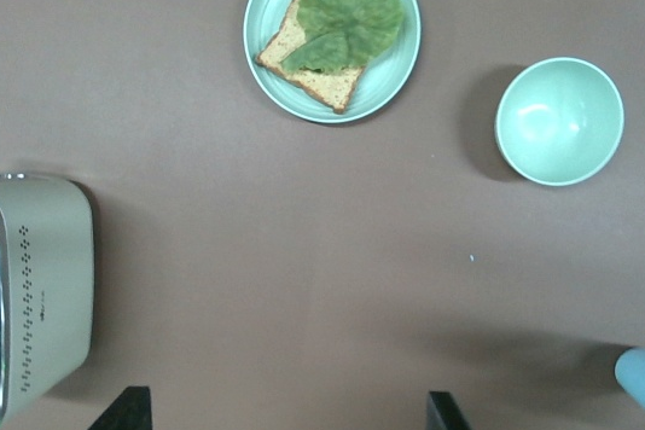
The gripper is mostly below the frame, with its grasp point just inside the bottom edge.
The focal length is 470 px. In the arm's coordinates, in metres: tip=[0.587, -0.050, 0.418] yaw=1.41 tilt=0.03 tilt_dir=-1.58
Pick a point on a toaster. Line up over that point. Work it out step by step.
Toaster: pixel (10, 234)
Where the gripper would land: (322, 257)
Error right in the image ≈ -0.283 m
Error up in the image ≈ 0.048 m
Image right, in the arm's axes = (cos(yaw), sin(yaw)) = (cos(1.41), sin(1.41)) = (0.160, 0.987)
Image up, in the arm's axes = (-sin(yaw), cos(yaw)) = (-0.987, 0.160)
Move = error right × image right + error up × image up = -0.283 × (0.160, 0.987) + 0.048 × (-0.987, 0.160) = (-0.093, -0.272) m
Target = tip + move = (0.587, -0.050) + (-0.093, -0.272) = (0.494, -0.322) m
Distance to move = √((-0.093)² + (-0.272)²) = 0.287 m
Lined up to begin with (within 0.02 m)? 0.287 ≥ 0.02, so no
